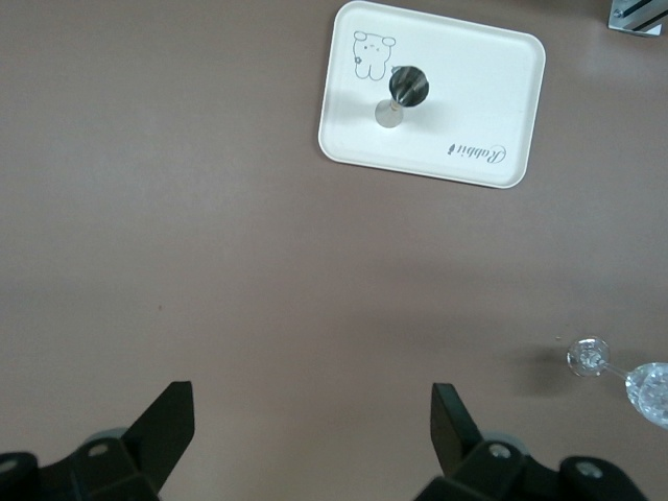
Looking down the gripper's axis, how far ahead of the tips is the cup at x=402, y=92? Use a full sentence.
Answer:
Depth-wise, along the approach, the cup at x=402, y=92 lies in front of the fingers by 31.9 cm.
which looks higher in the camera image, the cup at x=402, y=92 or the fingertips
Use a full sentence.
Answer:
The cup at x=402, y=92 is higher in the camera image.
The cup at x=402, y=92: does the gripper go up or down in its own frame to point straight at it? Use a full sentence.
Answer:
In the tool frame, the vertical direction toward the cup at x=402, y=92 is up.
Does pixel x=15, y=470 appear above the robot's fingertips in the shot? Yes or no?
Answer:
No.
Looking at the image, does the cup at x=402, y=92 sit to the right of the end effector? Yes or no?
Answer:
Yes.
